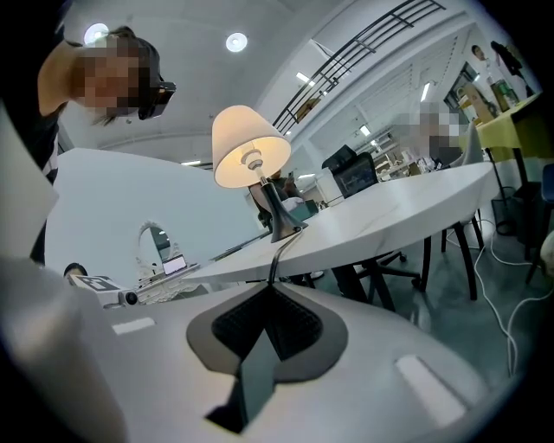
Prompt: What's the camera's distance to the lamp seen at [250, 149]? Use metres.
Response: The lamp seen at [250, 149] sits 0.299m from the camera.

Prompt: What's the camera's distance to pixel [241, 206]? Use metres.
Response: Pixel [241, 206] sits 2.470m from the camera.

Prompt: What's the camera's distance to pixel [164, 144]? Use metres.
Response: Pixel [164, 144] sits 4.146m from the camera.

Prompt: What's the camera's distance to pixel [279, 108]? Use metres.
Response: Pixel [279, 108] sits 4.100m from the camera.

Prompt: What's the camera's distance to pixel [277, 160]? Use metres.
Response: Pixel [277, 160] sits 0.367m from the camera.

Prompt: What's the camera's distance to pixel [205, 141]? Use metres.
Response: Pixel [205, 141] sits 4.943m from the camera.

